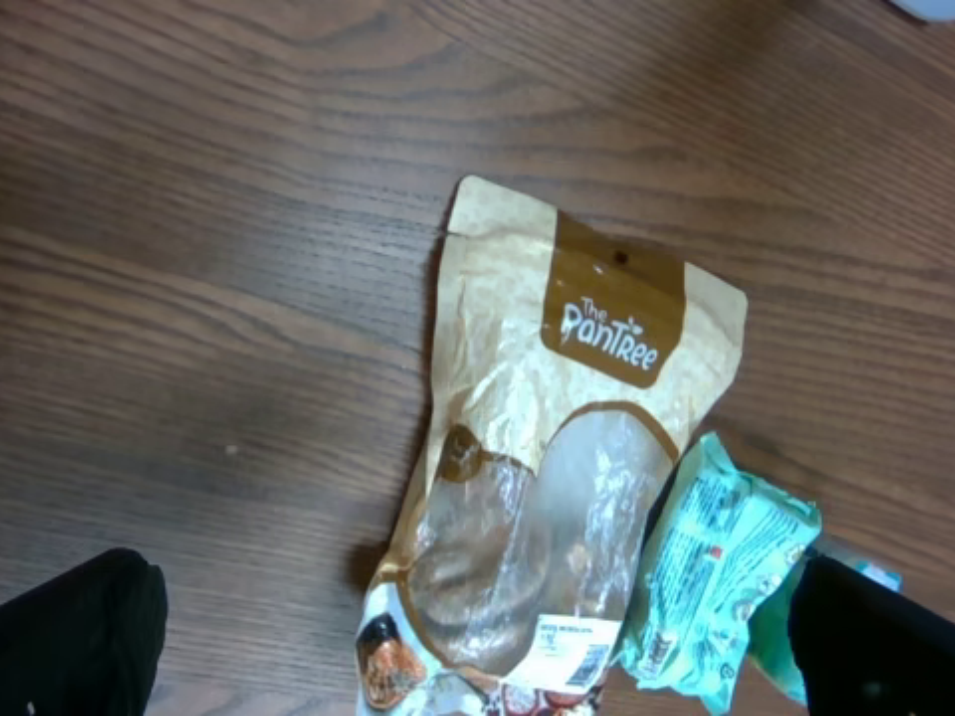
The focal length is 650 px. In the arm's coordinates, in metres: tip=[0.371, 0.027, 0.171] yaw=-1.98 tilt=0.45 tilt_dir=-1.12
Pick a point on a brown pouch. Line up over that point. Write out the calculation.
Brown pouch: pixel (587, 327)
Spot straight below the gripper: (333, 390)
Gap right in the picture ≈ 0.100 m
Gap up in the picture ≈ 0.027 m
Picture right, in the arm's axes = (cos(yaw), sin(yaw)) = (cos(-1.98), sin(-1.98)) = (-0.398, -0.917)
Picture up, in the arm's axes = (-sin(yaw), cos(yaw)) = (0.917, -0.398)
Move = gap right × picture right + gap up × picture up = 0.100 × (-0.398, -0.917) + 0.027 × (0.917, -0.398) = (-0.015, -0.102) m
Goal = tip + move = (0.371, 0.027) + (-0.015, -0.102) = (0.356, -0.075) m
Length of the move = √((-0.015)² + (-0.102)²) = 0.103 m
Lined up to begin with (within 0.02 m)? 0.103 ≥ 0.02, so no
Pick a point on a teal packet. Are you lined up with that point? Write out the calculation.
Teal packet: pixel (737, 530)
Spot straight below the gripper: (333, 390)
Gap right in the picture ≈ 0.179 m
Gap up in the picture ≈ -0.068 m
Picture right, in the arm's axes = (cos(yaw), sin(yaw)) = (cos(-1.98), sin(-1.98)) = (-0.398, -0.917)
Picture up, in the arm's axes = (-sin(yaw), cos(yaw)) = (0.917, -0.398)
Move = gap right × picture right + gap up × picture up = 0.179 × (-0.398, -0.917) + (-0.068) × (0.917, -0.398) = (-0.134, -0.137) m
Goal = tip + move = (0.371, 0.027) + (-0.134, -0.137) = (0.237, -0.110) m
Length of the move = √((-0.134)² + (-0.137)²) = 0.192 m
Lined up (within 0.02 m)? 0.192 ≥ 0.02, so no
